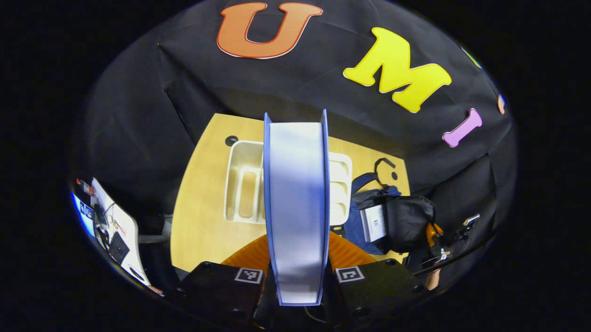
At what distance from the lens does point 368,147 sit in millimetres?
756

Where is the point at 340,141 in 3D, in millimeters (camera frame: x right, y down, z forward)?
(226, -139, 717)

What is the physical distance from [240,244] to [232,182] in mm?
241

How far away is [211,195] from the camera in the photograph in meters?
0.456

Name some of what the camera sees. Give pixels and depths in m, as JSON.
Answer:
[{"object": "blue-covered book", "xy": [296, 204], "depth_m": 0.099}, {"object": "table", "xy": [198, 222], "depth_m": 0.398}]

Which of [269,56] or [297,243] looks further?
[269,56]

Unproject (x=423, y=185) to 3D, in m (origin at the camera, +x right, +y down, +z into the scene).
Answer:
(0.792, 0.130, 0.666)

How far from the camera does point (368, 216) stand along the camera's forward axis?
51.6 centimetres

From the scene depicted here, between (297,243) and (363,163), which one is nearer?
(297,243)

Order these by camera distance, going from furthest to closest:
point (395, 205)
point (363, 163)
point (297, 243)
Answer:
1. point (363, 163)
2. point (395, 205)
3. point (297, 243)

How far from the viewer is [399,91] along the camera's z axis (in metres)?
0.380

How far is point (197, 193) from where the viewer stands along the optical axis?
1.446ft

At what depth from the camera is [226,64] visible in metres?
0.364

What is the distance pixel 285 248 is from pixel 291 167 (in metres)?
0.067

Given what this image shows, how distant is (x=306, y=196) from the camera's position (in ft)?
0.326

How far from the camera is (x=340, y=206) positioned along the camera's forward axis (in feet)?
1.335

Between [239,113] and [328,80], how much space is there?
1.412 feet

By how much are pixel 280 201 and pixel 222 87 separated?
603 mm
